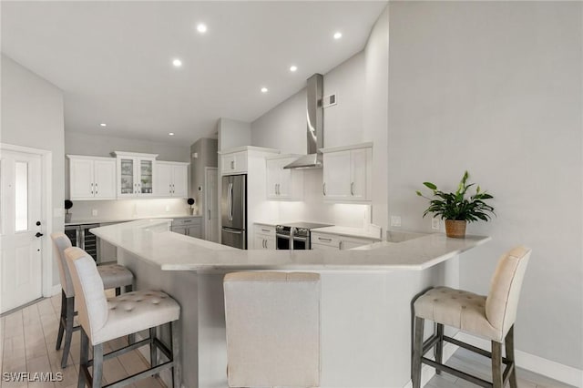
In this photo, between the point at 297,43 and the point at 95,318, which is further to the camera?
the point at 297,43

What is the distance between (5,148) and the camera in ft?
11.0

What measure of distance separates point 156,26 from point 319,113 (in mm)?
2560

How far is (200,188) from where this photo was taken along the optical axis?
22.1 feet

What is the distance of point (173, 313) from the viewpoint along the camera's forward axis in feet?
5.87

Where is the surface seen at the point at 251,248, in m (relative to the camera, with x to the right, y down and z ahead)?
(-0.71, 0.97, 5.09)

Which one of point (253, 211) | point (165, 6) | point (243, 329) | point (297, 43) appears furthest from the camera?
point (253, 211)

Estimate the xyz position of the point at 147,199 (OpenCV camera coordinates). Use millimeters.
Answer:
(-3277, 134, 6484)

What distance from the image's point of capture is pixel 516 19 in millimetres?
2414

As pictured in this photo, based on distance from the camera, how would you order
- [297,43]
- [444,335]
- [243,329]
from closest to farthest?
[243,329], [444,335], [297,43]

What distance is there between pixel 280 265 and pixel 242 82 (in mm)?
3912

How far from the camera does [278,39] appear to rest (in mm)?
3691

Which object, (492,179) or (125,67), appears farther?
(125,67)

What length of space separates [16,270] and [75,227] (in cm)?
154

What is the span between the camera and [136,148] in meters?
6.41

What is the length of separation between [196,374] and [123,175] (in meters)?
5.34

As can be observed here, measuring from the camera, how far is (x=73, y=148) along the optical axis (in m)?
5.60

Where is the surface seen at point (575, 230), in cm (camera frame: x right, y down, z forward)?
(220, 29, 221)

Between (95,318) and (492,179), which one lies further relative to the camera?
(492,179)

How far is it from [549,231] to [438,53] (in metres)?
1.90

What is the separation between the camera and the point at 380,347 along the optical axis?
1.81m

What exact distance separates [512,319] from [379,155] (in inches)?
81.7

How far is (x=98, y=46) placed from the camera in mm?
3395
